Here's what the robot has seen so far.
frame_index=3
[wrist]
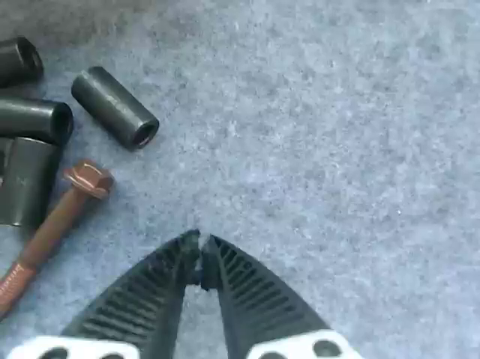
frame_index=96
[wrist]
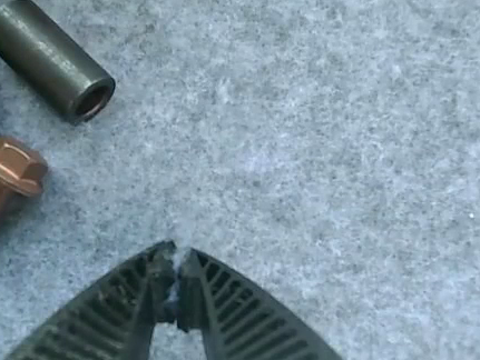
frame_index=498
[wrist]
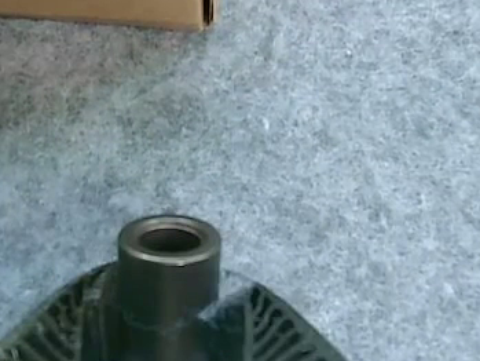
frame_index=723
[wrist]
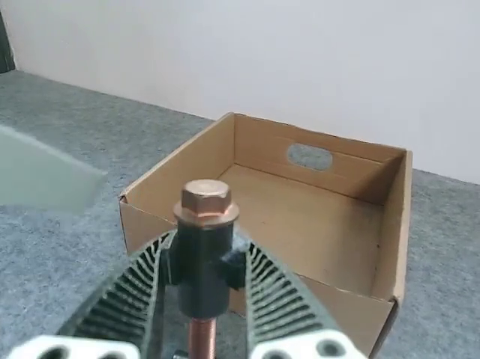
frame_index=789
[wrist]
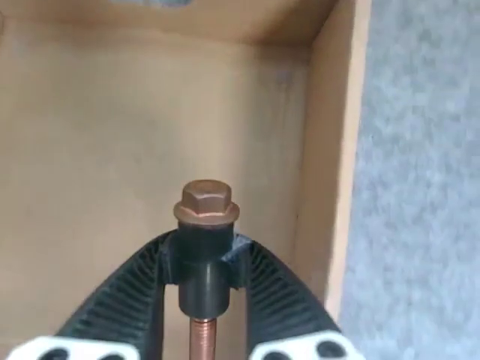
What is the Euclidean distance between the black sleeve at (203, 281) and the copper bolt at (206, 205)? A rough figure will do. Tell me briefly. About 3 cm.
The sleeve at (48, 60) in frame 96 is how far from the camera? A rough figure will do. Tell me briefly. Roughly 13 cm from the viewpoint.
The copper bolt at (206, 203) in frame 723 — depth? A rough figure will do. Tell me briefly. It's about 11 cm away.
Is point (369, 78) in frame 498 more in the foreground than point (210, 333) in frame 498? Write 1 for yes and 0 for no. 0
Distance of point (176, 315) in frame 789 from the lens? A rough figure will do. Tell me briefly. Looks like 18 cm.
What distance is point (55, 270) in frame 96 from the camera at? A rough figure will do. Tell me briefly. Roughly 14 cm from the viewpoint.
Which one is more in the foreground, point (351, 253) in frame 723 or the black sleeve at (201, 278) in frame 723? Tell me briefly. Pretty sure it's the black sleeve at (201, 278) in frame 723.
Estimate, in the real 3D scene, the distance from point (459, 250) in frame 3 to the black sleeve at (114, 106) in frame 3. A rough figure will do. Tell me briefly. Looks like 15 cm.
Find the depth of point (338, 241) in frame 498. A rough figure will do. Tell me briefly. Estimated at 16 cm.
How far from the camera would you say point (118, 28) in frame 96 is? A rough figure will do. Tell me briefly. Its depth is about 15 cm.
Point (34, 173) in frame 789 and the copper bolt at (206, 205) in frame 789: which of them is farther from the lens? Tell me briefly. That would be point (34, 173) in frame 789.
